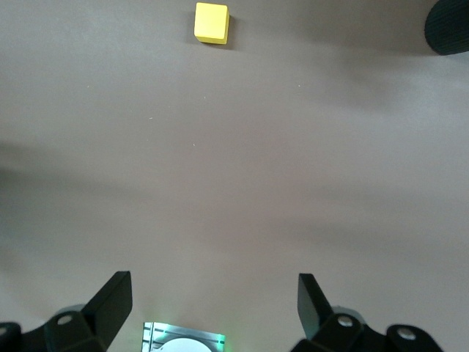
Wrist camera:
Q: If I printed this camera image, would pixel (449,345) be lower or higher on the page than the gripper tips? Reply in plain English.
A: In the camera image, pixel (449,345) appears lower than the gripper tips.
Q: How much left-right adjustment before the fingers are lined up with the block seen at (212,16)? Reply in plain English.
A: Maybe 0.9 inches left.
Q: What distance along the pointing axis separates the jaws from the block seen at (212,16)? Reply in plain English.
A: The block seen at (212,16): 12.6 inches.
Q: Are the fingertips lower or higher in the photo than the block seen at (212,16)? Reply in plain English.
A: The fingertips are lower in the photo.
